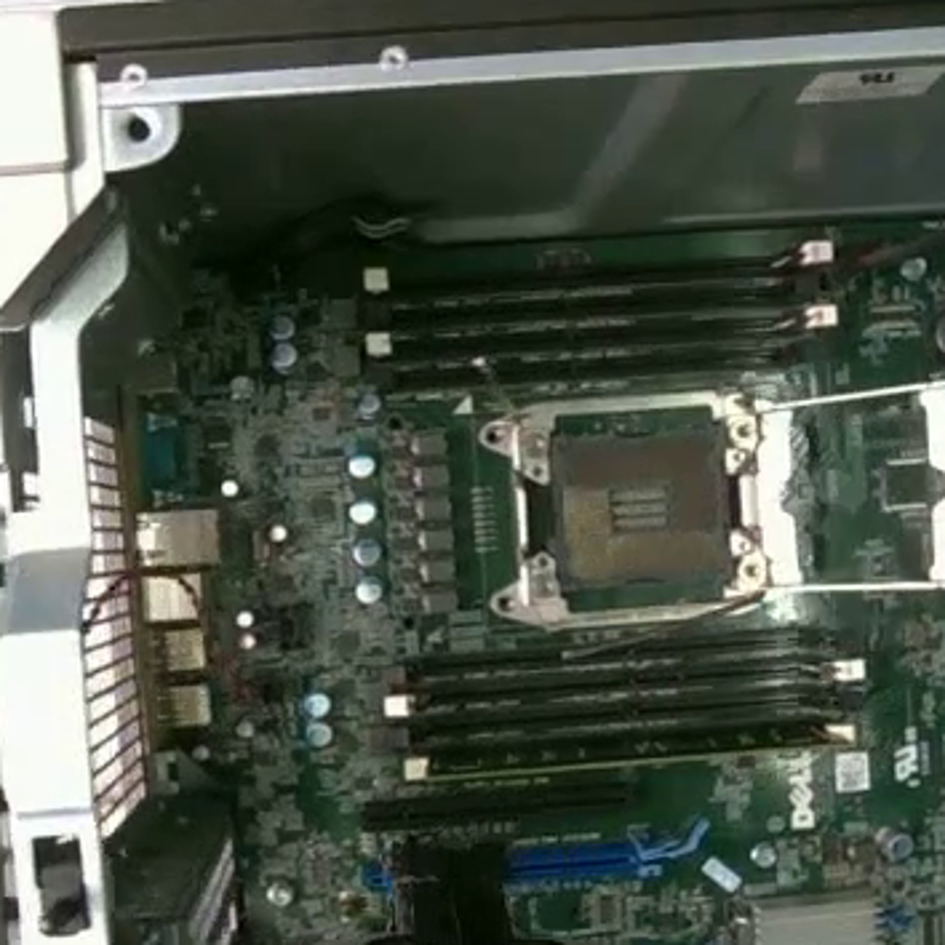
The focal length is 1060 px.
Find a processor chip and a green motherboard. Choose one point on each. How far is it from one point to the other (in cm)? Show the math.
Processor chip: at (644, 500), depth ≈ 35.0 cm
Green motherboard: at (620, 561), depth ≈ 35.1 cm
Gap across the image ≈ 2.2 cm
Depth gap = 35.1 - 35.0 = 0.1 cm
Distance = √(gap across the image² + depth gap²) = √(2.2² + 0.1²) = 2.2 cm
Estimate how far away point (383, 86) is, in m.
0.20
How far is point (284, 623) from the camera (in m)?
0.34
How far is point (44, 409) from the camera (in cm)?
21.6
